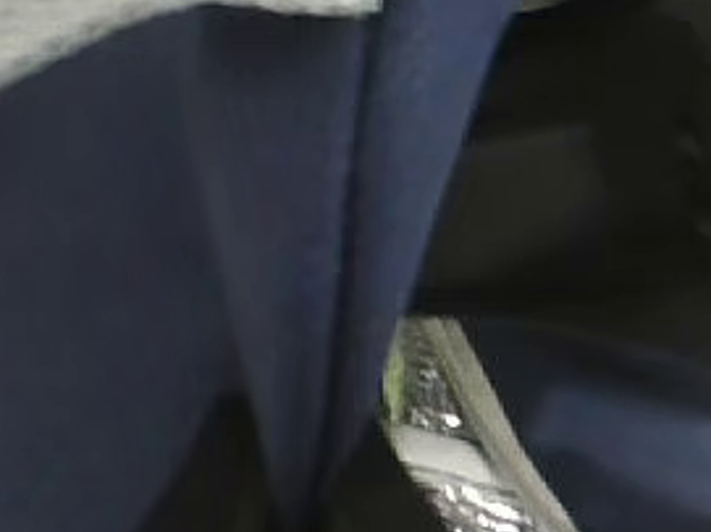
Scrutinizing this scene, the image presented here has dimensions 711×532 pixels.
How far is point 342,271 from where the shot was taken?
0.103 m

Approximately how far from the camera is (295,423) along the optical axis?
0.103m

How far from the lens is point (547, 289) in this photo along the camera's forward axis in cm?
19.6

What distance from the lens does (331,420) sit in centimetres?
10.3

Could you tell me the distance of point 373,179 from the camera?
10.3cm
